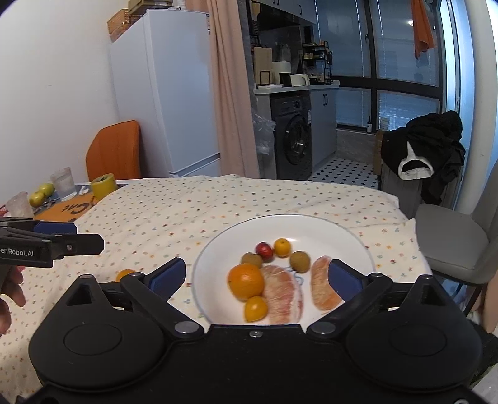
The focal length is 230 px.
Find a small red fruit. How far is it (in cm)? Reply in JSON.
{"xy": [263, 249], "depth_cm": 29.2}
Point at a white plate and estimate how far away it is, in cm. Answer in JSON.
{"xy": [315, 236], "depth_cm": 30.8}
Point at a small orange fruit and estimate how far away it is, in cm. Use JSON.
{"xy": [256, 307], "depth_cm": 21.9}
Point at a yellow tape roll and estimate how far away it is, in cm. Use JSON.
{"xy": [102, 185], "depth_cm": 54.9}
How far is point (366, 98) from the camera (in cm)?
222.6
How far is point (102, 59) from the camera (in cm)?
98.4
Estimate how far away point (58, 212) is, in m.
0.527
